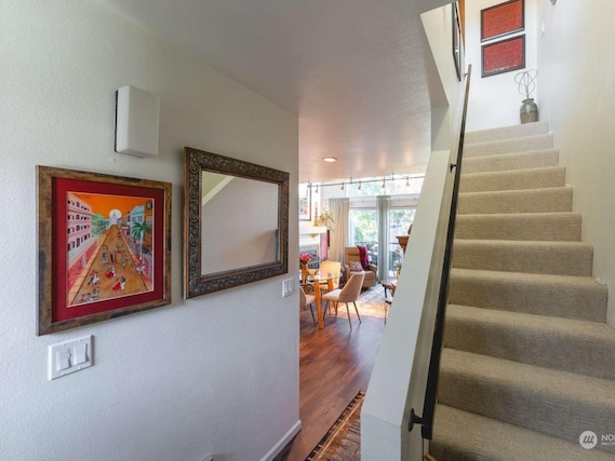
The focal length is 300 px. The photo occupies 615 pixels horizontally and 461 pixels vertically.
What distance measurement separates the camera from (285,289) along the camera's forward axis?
6.90 ft

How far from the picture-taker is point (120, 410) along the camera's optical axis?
3.92 ft

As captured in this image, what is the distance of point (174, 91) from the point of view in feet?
4.45

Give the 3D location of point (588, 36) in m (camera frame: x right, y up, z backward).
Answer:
(1.67, 1.15, -1.71)

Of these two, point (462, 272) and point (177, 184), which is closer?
point (177, 184)

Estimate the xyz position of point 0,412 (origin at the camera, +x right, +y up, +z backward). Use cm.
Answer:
(-88, -52, -91)

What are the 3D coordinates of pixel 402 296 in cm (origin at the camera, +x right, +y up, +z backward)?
(34, -24, -107)

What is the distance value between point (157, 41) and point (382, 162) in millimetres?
2861

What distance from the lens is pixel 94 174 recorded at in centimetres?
106

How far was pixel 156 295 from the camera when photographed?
1270 mm

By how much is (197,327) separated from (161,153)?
0.82 m

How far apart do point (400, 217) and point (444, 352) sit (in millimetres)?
6839

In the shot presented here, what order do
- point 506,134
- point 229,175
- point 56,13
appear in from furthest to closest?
1. point 506,134
2. point 229,175
3. point 56,13

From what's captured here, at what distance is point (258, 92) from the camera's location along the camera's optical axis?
1.79 m

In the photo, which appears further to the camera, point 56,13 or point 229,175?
point 229,175

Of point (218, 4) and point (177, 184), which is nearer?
point (218, 4)

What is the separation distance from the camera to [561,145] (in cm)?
223

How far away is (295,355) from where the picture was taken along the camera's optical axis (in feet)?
7.36

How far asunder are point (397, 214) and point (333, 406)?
6.17 m

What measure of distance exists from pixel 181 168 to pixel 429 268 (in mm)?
1145

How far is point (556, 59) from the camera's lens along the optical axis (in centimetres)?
240

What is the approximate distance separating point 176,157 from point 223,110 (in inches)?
15.9

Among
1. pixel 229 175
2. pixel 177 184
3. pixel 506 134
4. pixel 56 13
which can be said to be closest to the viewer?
pixel 56 13
